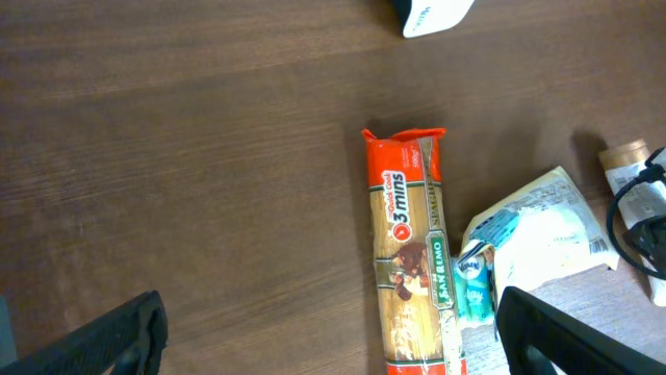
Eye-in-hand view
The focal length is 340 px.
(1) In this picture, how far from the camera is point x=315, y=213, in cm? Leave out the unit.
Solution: 38.0
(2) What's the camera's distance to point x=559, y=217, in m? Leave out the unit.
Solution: 0.374
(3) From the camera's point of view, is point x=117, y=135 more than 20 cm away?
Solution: yes
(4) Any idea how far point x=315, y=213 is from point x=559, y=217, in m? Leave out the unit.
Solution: 0.272
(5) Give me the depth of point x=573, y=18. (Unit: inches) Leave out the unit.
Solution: 19.5
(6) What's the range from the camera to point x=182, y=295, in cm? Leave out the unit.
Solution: 34.2
